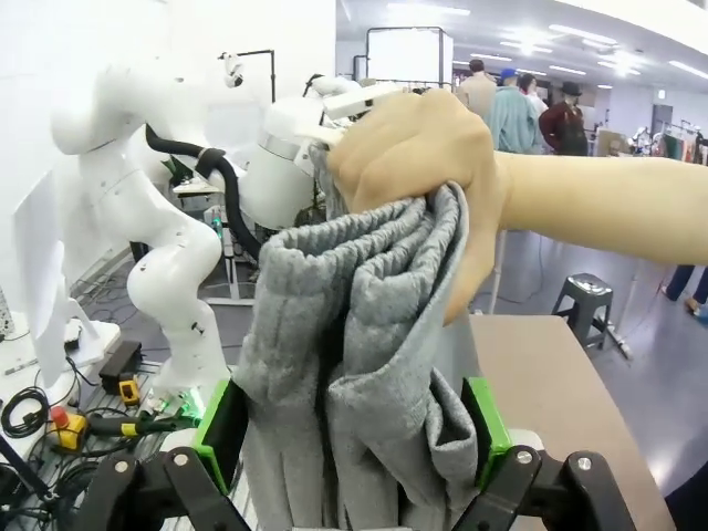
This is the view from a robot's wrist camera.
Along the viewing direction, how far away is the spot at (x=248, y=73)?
2.39 metres from the camera.
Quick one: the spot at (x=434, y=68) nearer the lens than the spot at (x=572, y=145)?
No.
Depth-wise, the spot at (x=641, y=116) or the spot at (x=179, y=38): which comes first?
Looks like the spot at (x=179, y=38).
